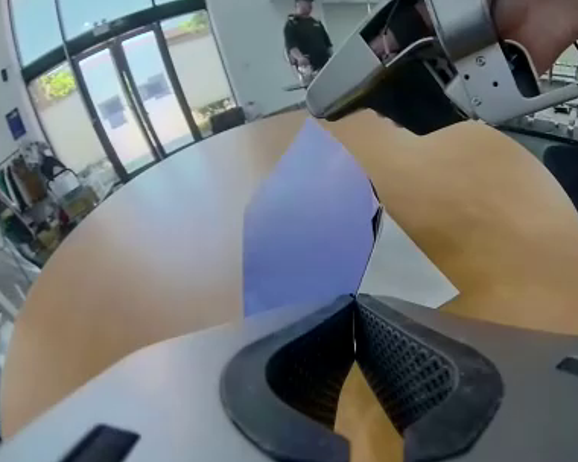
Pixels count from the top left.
Between the surface at (157, 67) and the surface at (158, 117), the distance is 0.84 metres.
The surface at (174, 29) lies at roughly 2.88 metres from the camera.
The z-distance from the camera to the surface at (303, 44) is 1.89 metres.
The distance between the lens and the surface at (204, 14) is 2.90 metres.
The surface at (158, 117) appears at a camera distance of 3.57 metres.
